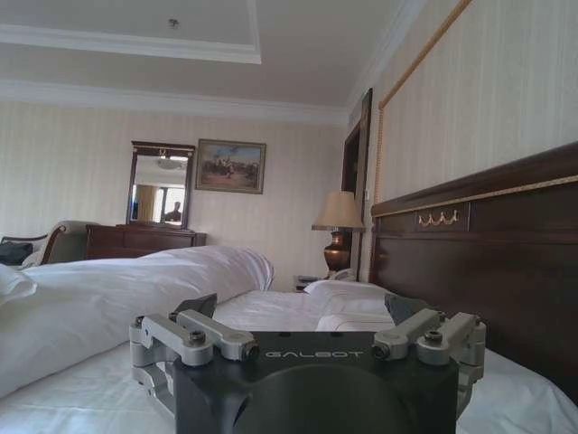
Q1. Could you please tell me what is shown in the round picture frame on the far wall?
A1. The frame is rectangular, not round; it holds a painted scene.

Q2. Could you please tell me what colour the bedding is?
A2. White

Q3. Check: the pillows located at <348, 291> nearer than 3 m to camera? Reply YES or NO.
A3. YES

Q4. what is distance between the surface at <477, 232> and the pillows located at <348, 291>
A4. 0.77 m

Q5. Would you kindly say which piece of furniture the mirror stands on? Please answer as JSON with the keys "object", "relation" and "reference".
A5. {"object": "mirror", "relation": "on", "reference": "wooden dresser"}

